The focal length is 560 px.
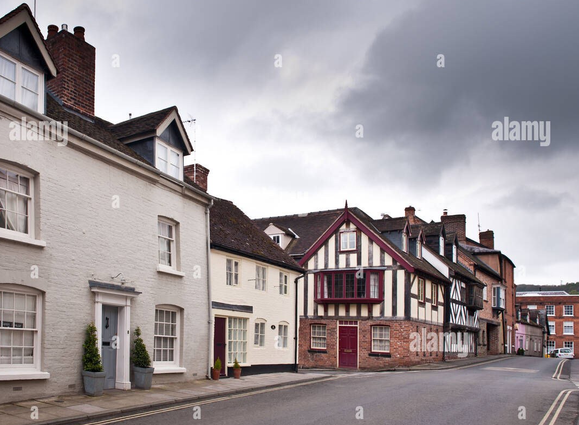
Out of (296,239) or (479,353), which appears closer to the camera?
(296,239)

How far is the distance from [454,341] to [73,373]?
112 ft

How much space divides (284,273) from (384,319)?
398 inches

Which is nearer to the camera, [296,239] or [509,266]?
[296,239]

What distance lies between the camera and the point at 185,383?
56.0ft

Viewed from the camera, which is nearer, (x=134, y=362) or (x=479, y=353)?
(x=134, y=362)

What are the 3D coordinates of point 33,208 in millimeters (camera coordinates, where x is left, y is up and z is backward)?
(5871, 98, -12719)

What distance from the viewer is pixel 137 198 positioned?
634 inches

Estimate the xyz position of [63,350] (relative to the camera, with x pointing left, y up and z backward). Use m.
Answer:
(5.31, -3.24, -12.95)

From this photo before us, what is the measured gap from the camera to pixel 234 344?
20947 millimetres

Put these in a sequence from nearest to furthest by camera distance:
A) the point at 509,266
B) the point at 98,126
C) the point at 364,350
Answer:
the point at 98,126 → the point at 364,350 → the point at 509,266

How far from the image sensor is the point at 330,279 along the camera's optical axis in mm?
34174

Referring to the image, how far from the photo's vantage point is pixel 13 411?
10.6 m

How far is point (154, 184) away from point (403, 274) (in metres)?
19.4

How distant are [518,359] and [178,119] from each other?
37.4 meters

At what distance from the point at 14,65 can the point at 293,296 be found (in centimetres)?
1652

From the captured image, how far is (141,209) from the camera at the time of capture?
638 inches

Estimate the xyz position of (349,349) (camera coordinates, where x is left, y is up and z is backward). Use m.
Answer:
(-3.58, -8.23, -33.36)

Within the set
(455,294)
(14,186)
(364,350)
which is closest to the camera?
(14,186)

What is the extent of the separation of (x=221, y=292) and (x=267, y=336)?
167 inches

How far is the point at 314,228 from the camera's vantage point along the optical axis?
128 ft

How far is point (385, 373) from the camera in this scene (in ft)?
84.2

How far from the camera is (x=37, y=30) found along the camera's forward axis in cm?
1303
